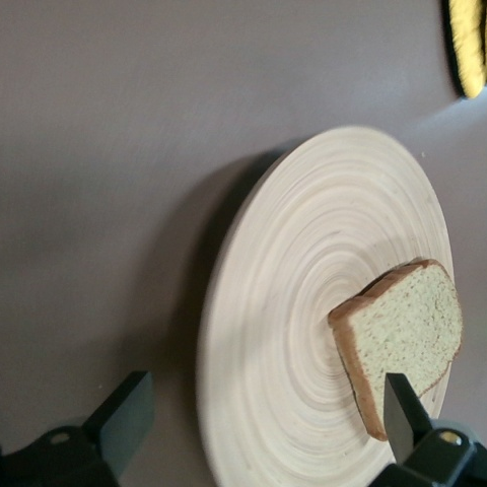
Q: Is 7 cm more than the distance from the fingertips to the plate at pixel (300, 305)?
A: Nope
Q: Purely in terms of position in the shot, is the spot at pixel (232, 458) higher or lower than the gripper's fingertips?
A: Lower
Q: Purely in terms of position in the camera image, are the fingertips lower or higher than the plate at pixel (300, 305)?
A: Lower
